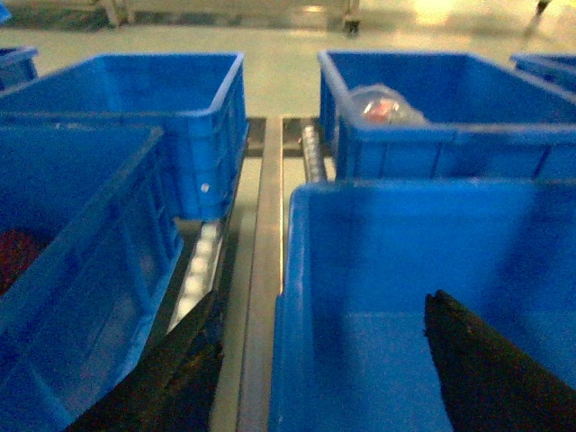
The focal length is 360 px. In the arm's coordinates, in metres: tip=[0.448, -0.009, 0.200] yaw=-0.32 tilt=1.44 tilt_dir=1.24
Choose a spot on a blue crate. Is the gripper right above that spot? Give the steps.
Blue crate: pixel (99, 303)
Where the gripper would land: (315, 429)
Error right in the image ≈ -0.160 m
Error up in the image ≈ 0.120 m
Image right, in the arm's axes = (cos(yaw), sin(yaw)) = (cos(-0.32), sin(-0.32)) = (0.949, -0.315)
Image up, in the arm's axes = (-sin(yaw), cos(yaw)) = (0.315, 0.949)
Move = error right × image right + error up × image up = -0.160 × (0.949, -0.315) + 0.120 × (0.315, 0.949) = (-0.114, 0.164) m
Goal = tip + move = (0.448, -0.009) + (-0.114, 0.164) = (0.334, 0.155) m
Distance to move = √((-0.114)² + 0.164²) = 0.200 m
Lined up (within 0.02 m)? 0.200 ≥ 0.02, so no
